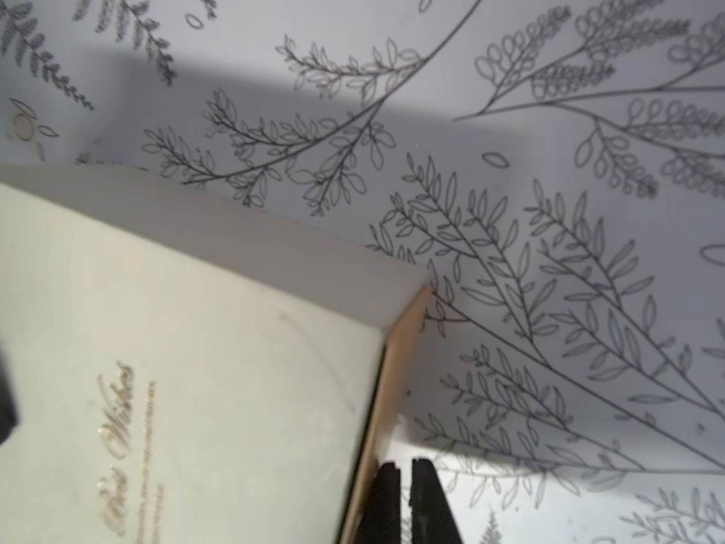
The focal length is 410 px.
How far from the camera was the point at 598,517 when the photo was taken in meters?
0.095

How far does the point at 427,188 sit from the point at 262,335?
47mm

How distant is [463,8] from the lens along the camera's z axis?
8.1cm

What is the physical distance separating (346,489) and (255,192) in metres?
0.070

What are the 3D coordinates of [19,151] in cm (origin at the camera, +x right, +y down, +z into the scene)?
(-10.5, -3.5, 13.5)

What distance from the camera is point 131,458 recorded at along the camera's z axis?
0.095 meters

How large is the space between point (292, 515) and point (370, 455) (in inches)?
0.71

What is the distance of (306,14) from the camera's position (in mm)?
92

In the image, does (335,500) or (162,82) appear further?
(162,82)

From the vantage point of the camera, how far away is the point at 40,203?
0.088 metres

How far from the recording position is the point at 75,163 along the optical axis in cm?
12.8

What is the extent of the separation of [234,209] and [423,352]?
0.058 metres

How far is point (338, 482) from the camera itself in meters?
0.074

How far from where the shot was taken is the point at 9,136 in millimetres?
135

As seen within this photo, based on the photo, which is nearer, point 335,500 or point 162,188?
point 335,500

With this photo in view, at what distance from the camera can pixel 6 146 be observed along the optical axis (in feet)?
0.447

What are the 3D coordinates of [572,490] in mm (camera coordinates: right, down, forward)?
(51, 49, 96)

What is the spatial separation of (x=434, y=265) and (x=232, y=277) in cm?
4.5

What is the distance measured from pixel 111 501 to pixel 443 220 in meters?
0.096

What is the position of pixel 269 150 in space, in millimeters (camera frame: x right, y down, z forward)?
(-23, -29, 104)
